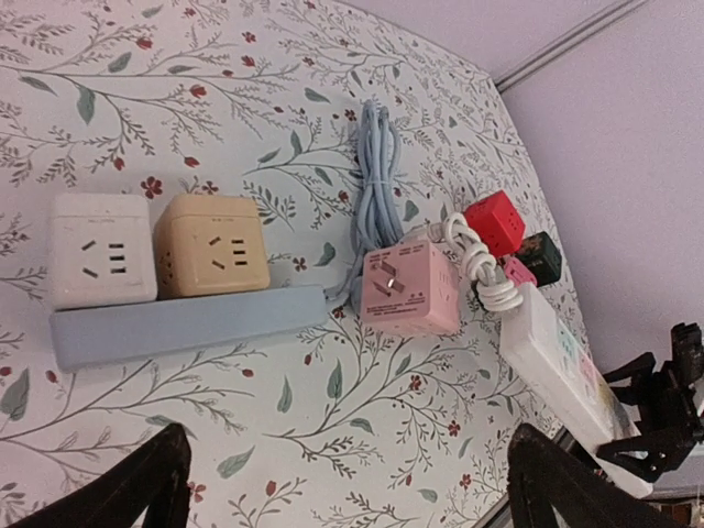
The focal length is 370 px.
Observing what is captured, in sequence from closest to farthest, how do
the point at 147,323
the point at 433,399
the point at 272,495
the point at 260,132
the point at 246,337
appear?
1. the point at 147,323
2. the point at 246,337
3. the point at 272,495
4. the point at 260,132
5. the point at 433,399

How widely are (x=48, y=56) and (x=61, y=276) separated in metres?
0.217

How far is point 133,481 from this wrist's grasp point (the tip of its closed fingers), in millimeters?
56

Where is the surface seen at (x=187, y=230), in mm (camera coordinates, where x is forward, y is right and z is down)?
(192, -88, -15)

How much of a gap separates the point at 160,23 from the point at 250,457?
15.06 inches

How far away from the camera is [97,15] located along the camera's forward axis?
0.792 ft

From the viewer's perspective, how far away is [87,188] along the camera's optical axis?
0.211 metres

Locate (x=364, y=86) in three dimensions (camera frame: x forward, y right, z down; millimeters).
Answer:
(430, 20, -213)

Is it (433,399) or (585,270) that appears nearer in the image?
(433,399)

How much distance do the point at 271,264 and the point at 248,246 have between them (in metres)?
0.068

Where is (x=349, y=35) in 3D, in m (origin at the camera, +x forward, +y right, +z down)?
(0.453, 0.001, -0.306)

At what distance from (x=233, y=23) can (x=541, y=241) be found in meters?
0.480

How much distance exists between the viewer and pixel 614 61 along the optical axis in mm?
575

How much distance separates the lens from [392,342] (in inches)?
13.00

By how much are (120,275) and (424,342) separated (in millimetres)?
278

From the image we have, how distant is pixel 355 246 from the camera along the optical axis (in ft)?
1.115

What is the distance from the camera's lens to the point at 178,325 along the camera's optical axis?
173mm

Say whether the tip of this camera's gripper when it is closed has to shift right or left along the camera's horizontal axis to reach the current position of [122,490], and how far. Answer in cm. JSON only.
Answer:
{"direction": "left", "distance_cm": 4.8}

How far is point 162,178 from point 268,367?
15.8 cm

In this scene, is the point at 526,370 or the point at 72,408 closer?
the point at 72,408

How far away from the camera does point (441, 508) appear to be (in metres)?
0.303

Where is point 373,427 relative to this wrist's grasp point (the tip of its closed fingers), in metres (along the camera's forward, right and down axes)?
(0.198, 0.020, 0.087)

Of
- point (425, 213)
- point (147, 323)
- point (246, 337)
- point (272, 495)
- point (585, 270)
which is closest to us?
point (147, 323)

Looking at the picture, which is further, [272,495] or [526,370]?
[526,370]

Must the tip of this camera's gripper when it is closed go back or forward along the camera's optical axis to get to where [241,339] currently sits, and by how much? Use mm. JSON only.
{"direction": "forward", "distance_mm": 107}

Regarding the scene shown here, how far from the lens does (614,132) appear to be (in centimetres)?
60.6

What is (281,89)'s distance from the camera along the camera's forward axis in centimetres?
34.6
